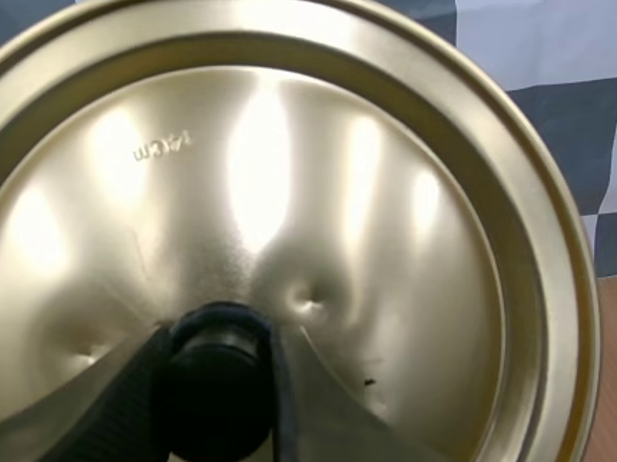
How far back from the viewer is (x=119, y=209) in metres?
0.151

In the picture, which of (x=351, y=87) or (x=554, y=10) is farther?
(x=554, y=10)

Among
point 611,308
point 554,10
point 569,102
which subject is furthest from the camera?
point 611,308

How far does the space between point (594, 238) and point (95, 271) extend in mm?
594

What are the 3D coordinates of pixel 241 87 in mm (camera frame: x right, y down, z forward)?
(-19, -40, 152)

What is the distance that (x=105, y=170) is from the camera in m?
0.151

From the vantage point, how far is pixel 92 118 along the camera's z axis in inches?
5.93

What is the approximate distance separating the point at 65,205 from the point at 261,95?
6.2cm

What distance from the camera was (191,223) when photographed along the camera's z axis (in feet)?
0.496

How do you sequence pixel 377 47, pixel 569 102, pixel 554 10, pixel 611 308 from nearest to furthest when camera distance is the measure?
pixel 377 47 < pixel 554 10 < pixel 569 102 < pixel 611 308

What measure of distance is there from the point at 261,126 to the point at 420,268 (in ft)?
0.193

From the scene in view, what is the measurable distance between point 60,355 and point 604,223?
0.596 meters

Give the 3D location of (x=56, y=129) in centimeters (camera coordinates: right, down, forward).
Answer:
(-7.0, -2.8, 15.0)

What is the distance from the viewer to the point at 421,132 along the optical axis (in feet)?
0.507

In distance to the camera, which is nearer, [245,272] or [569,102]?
[245,272]

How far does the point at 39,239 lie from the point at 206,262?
1.86 inches

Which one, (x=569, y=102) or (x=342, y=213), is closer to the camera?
(x=342, y=213)

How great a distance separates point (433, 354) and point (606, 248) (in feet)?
1.811

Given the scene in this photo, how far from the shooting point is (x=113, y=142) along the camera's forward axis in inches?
5.93

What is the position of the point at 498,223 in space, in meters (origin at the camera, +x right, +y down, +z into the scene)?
(0.052, -0.002, 0.154)

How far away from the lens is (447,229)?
6.17 inches

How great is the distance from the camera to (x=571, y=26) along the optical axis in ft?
1.593

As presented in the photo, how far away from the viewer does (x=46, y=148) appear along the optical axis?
151 mm
